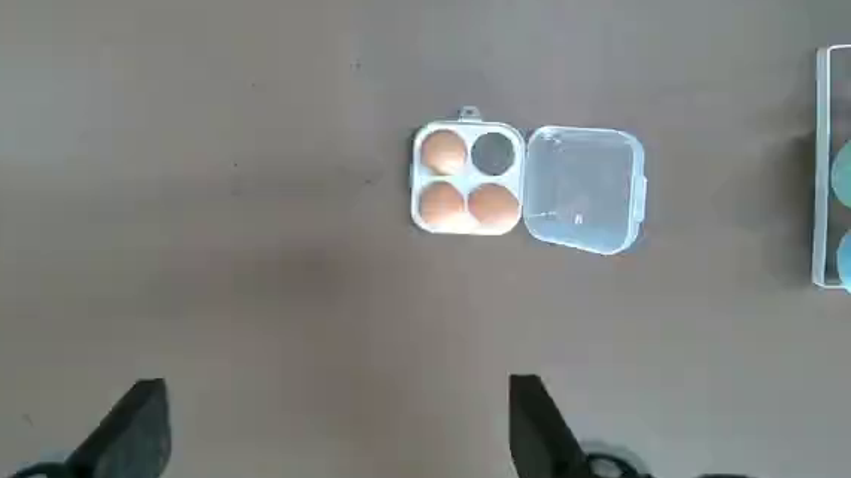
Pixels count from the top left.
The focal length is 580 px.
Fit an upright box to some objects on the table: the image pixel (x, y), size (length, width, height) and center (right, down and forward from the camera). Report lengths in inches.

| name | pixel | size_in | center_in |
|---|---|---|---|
| clear plastic egg carton | [571, 186] | [7.1, 4.3, 4.1] | [3.1, -2.0, 20.2] |

